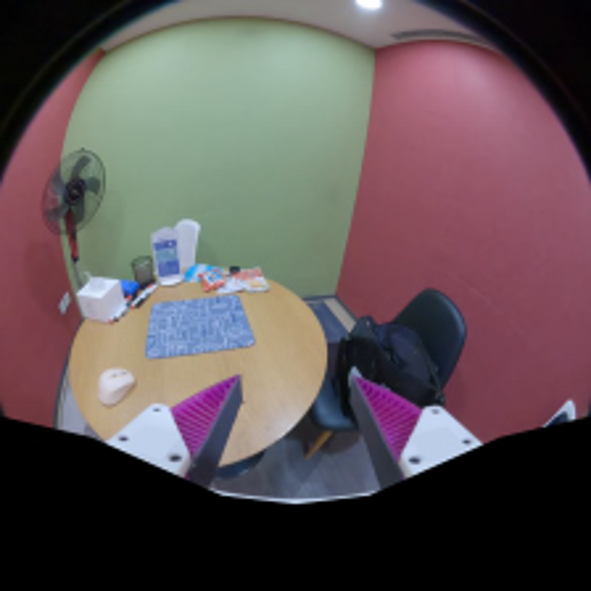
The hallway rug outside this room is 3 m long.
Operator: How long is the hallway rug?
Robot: 3 m
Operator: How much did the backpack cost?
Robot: Can't tell from the photo.
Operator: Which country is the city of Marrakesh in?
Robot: Marrakesh is in Morocco.
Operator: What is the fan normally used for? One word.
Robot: Cooling
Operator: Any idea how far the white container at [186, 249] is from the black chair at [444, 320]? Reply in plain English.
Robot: Looks like 1288 millimetres.
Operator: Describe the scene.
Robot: A small room with green and red walls has a round wooden table holding a blue patterned mat, a white box and assorted small items. A fan stands to the left, and a dark chair with a black bag on it is to the right. Two gripper fingers with magenta ribbing reach in from the bottom.
